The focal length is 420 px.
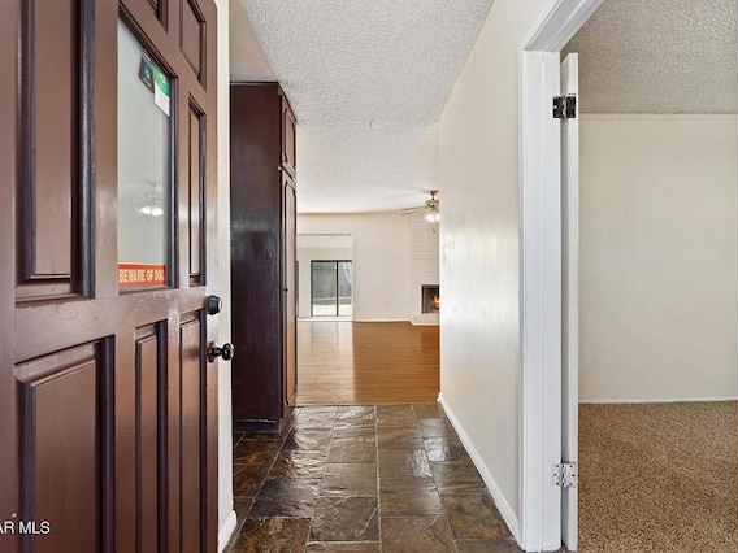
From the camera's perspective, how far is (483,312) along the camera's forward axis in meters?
2.28

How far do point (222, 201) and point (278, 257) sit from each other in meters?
1.30

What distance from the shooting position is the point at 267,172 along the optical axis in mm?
3032

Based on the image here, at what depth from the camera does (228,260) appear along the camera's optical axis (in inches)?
71.9

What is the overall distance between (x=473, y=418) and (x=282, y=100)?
2.53 metres

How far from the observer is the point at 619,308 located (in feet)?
11.4

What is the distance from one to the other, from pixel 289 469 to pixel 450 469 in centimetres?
91

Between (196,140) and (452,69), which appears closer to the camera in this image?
(196,140)

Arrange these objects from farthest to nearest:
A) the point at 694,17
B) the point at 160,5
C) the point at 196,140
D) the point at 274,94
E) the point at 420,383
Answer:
the point at 420,383, the point at 274,94, the point at 694,17, the point at 196,140, the point at 160,5

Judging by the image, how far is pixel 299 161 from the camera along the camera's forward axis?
4970mm

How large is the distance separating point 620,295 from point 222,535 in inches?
131

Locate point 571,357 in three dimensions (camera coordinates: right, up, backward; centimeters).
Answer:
(80, -32, -167)

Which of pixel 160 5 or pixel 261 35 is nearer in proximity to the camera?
pixel 160 5

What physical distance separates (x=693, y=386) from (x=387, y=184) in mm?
4418

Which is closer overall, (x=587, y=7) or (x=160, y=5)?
(x=160, y=5)

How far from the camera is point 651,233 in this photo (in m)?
3.47

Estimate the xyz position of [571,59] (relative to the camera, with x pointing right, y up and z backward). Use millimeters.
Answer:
(789, 850, -1646)

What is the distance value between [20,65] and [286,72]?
2.45 meters

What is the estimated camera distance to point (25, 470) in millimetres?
544

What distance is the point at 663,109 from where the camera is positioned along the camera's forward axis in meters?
3.39

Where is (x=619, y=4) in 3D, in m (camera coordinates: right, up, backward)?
(1.25, 1.36, -2.10)

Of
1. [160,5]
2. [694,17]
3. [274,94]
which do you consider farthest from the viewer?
[274,94]

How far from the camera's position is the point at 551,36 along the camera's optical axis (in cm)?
152
